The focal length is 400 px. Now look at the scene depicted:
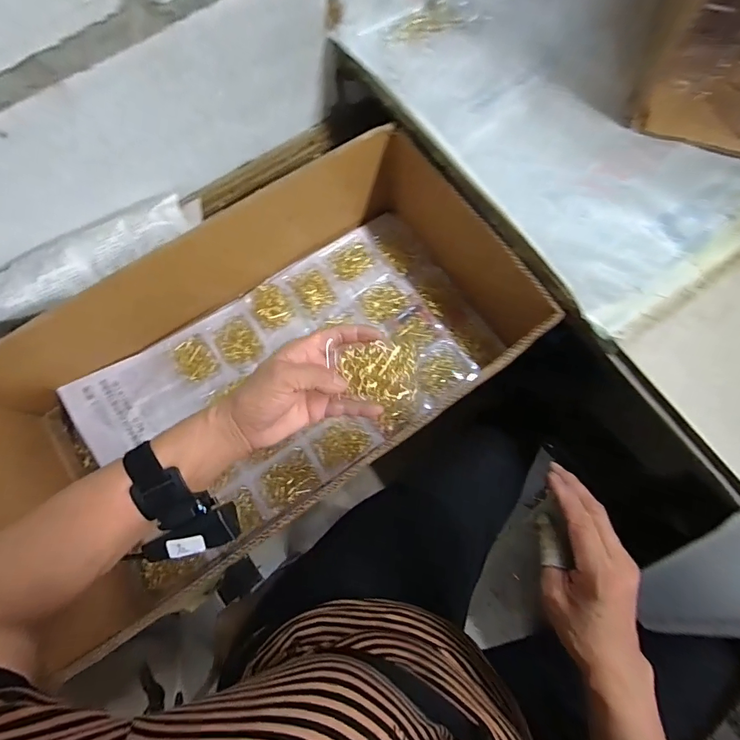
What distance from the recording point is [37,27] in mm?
336

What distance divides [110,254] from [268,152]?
0.257 m

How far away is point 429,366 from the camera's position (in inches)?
21.95

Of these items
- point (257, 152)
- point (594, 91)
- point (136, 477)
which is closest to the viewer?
point (136, 477)

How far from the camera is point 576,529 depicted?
1.003 ft

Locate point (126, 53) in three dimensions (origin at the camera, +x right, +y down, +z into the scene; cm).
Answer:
(-23.9, -31.1, 38.9)

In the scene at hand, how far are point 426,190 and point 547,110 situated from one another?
18.5cm

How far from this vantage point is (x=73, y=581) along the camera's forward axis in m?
0.269

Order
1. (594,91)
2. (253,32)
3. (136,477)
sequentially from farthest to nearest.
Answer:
1. (594,91)
2. (253,32)
3. (136,477)

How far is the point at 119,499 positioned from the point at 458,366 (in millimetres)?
417

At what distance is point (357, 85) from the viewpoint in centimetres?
57.7

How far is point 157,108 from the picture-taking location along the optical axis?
1.457ft

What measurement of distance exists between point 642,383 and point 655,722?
28.2cm

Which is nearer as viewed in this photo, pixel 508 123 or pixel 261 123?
pixel 508 123

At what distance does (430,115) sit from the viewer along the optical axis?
0.471m

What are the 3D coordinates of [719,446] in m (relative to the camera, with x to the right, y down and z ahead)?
(0.638, 0.140, 0.723)

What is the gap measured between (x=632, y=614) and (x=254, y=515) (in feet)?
1.297

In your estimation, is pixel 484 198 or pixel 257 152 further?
pixel 257 152

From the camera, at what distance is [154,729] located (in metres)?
0.221

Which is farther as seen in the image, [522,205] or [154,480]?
[522,205]

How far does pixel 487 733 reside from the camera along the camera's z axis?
1.085 feet

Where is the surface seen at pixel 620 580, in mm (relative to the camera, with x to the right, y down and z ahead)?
(180, 151, 284)

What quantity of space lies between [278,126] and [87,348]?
39.1 centimetres
